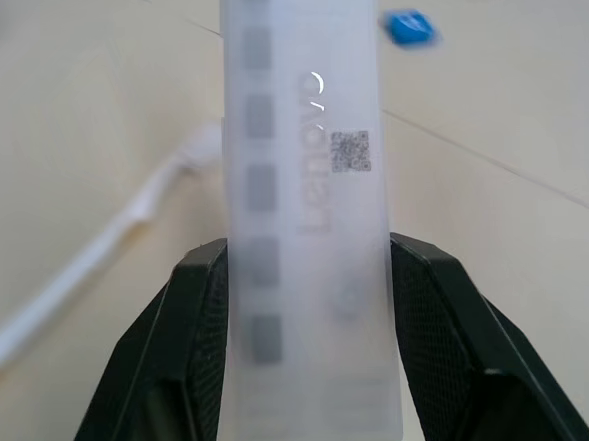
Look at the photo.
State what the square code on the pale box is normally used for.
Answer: It is normally scanned by a device to read information stored in it.
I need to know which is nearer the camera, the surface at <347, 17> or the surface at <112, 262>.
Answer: The surface at <347, 17>.
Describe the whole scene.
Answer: Two black gripper fingers sit on either side of a long, pale, translucent item with faint Lenovo lettering, a column of grey squares and a square code. Behind it is a light beige surface crossed by a thin dark line. A blurry white elongated object lies on the left and a small blue object is near the top right.
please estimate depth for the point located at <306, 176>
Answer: 9.2 cm.
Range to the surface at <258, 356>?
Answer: 8.9 cm.
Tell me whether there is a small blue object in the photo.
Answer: Yes, a small blue object is lying on the surface near the top right.
